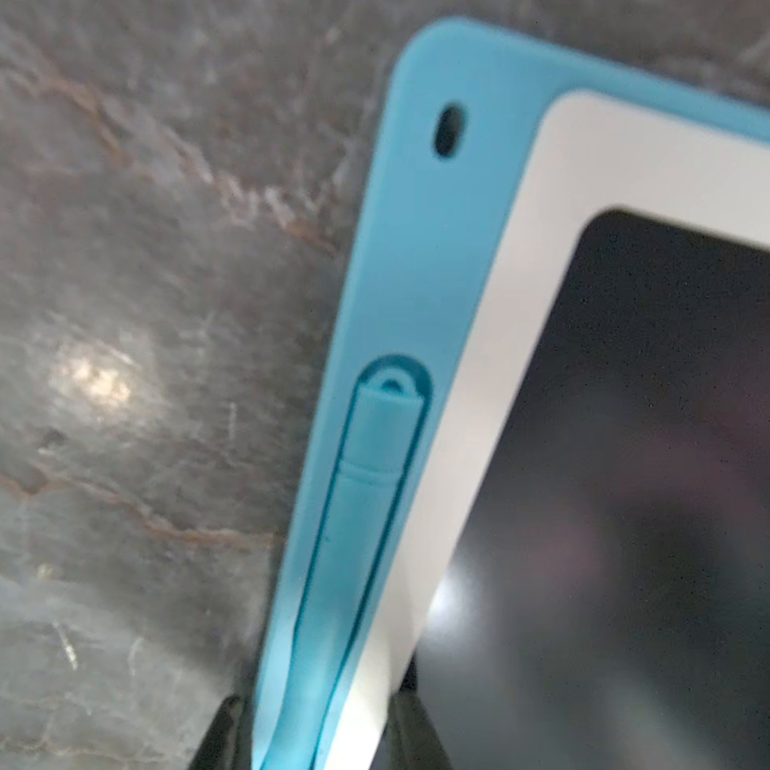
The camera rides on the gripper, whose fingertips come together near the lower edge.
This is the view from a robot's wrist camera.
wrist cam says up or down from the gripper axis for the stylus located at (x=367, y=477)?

Up, as the camera sees it.

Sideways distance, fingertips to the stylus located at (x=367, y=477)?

Roughly 0.7 centimeters right.

